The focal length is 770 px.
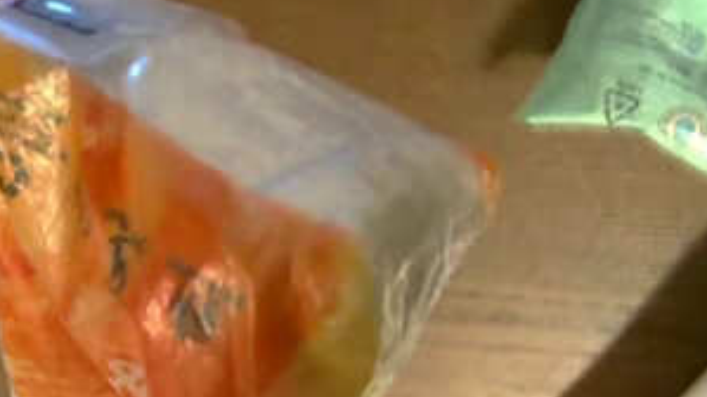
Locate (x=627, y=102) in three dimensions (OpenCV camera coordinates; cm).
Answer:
(7.3, -2.6, 22.5)

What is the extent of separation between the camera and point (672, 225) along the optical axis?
0.279m

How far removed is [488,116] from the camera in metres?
0.268

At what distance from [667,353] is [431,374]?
82mm

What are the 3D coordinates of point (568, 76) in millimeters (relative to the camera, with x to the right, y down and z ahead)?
(61, -35, 237)

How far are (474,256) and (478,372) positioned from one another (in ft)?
0.149

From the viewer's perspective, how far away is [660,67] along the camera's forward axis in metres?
0.224

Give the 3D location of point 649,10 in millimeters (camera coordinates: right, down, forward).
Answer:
(78, -51, 225)

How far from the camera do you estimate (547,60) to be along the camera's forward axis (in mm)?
263

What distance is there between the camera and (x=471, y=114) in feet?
0.878

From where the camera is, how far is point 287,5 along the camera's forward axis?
0.256 metres

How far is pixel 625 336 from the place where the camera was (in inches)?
11.42

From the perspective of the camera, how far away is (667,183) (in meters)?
0.275

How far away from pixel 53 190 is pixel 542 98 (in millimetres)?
186

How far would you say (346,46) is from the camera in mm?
260

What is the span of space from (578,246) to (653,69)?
0.251 ft
